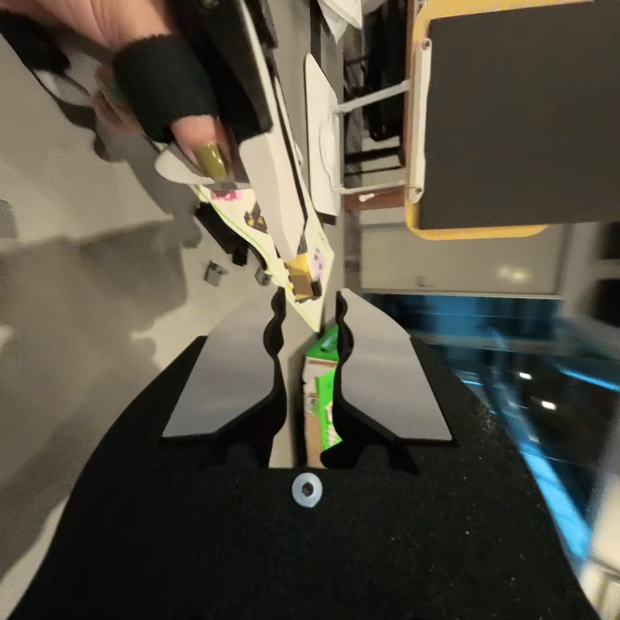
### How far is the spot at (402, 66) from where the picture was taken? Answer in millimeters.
The depth is 1463 millimeters.

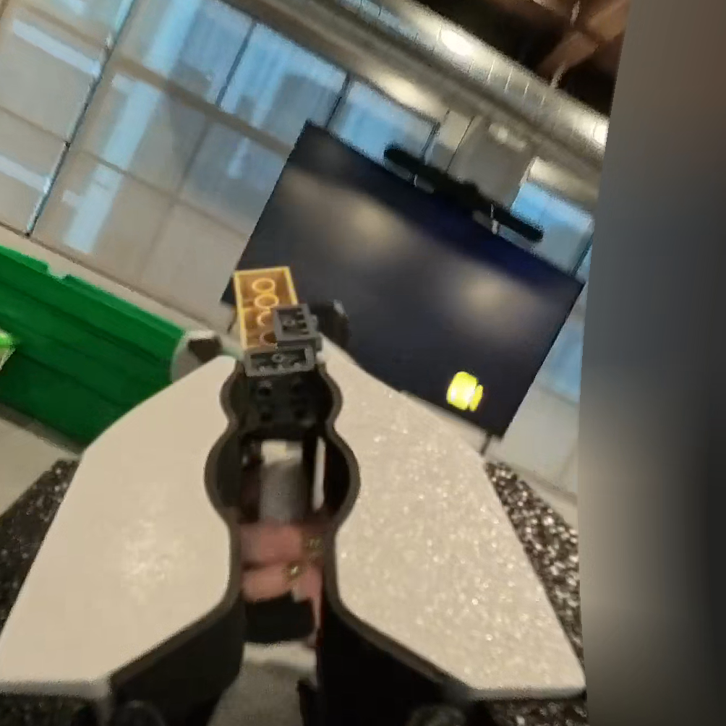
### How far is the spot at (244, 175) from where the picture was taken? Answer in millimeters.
The depth is 4172 millimeters.

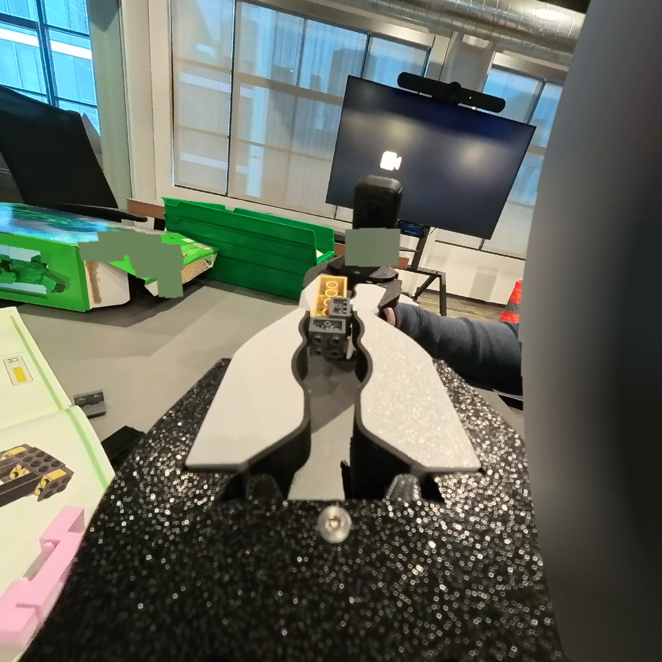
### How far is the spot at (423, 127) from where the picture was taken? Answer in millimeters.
The depth is 2397 millimeters.

